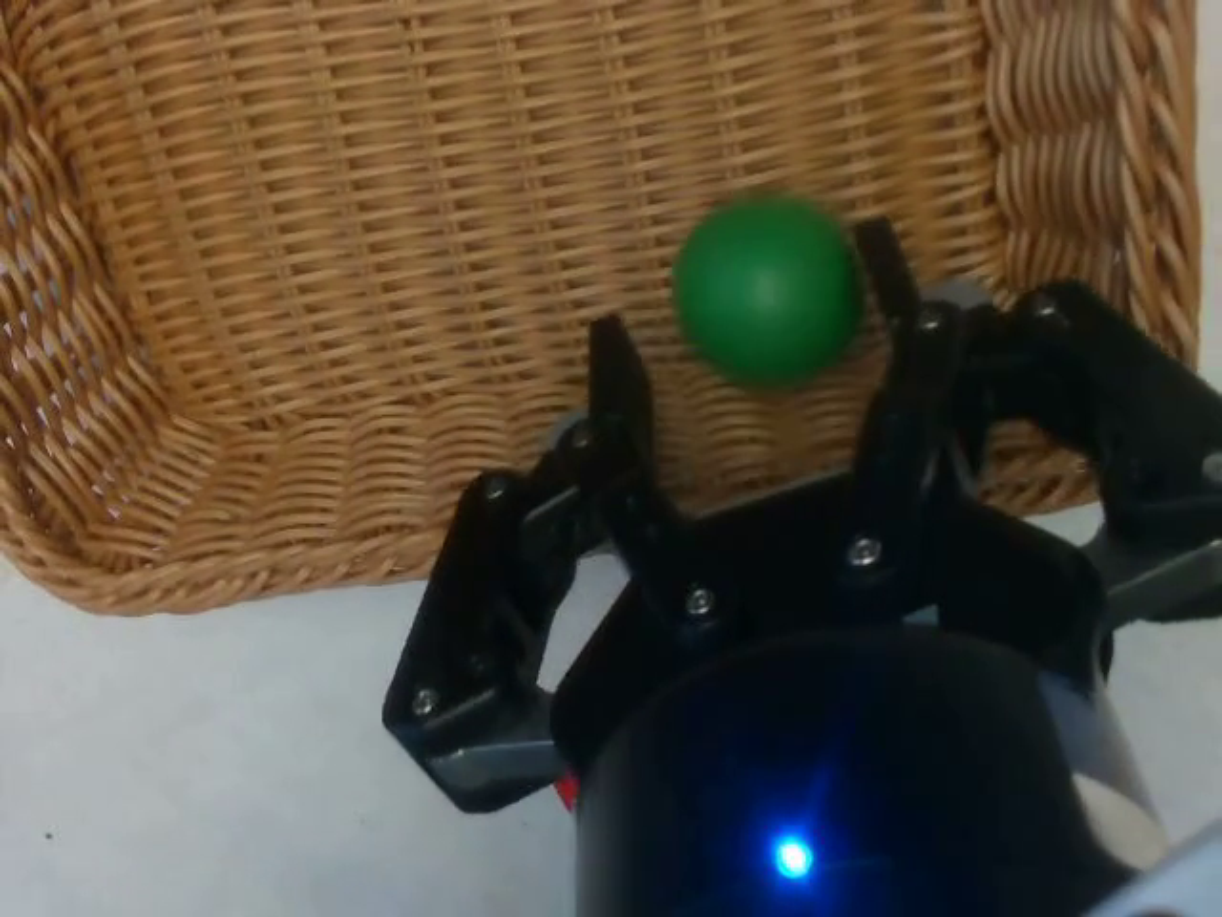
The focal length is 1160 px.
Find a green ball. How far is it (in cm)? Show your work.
Position in the image: (766, 277)
Edges: (761, 200), (774, 385)
Span in the image = √((774 − 761)² + (385 − 200)²) = 185 px
Real span ≈ 4.3 cm
Distance = focal length × real span / span in the image = 1160 × 4.3 / 185 = 27.0 cm
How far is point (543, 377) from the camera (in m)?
0.325
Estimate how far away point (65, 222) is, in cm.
31.7
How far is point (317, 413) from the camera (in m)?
0.340
